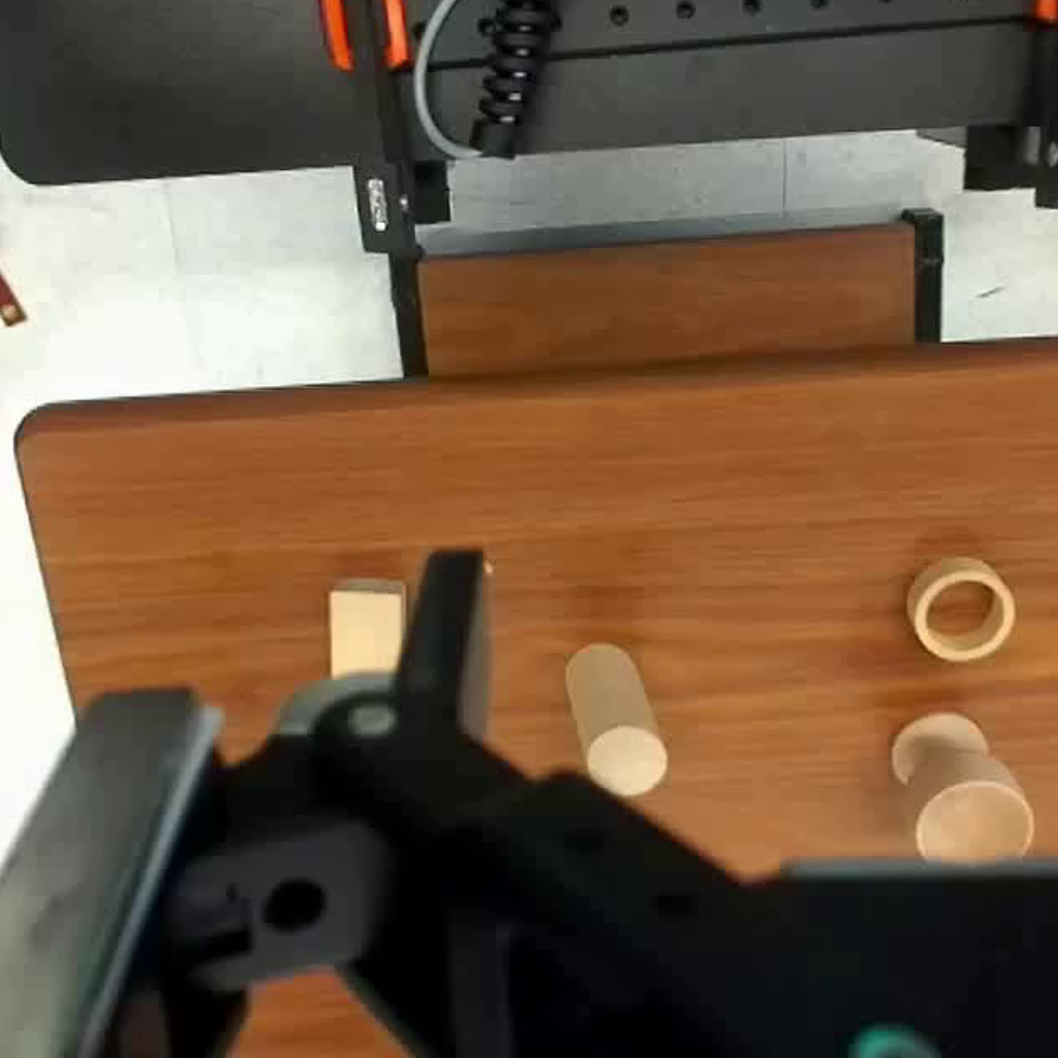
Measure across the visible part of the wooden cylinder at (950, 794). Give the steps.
True size: about 4.6 cm
Endpoints: (904, 813), (1009, 771)
Size in the image = sqrt((1009 - 904)^2 + (813 - 771)^2) = 113 px
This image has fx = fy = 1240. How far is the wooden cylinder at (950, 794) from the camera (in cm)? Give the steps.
Depth = focal length * true size / size in the image = 1240 * 4.6 / 113 = 50.5 cm
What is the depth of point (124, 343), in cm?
132.8
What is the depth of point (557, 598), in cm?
53.8
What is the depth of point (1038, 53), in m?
0.498
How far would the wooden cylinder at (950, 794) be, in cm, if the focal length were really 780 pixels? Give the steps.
Depth = focal length * true size / size in the image = 780 * 4.6 / 113 = 31.8 cm
